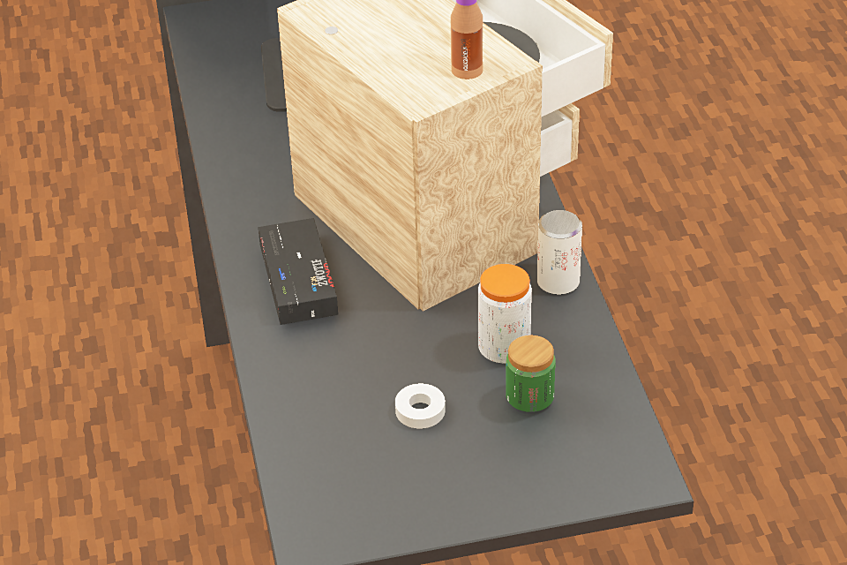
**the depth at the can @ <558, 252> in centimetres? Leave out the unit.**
272

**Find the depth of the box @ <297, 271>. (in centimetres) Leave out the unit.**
278

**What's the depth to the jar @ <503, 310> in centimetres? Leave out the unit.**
259

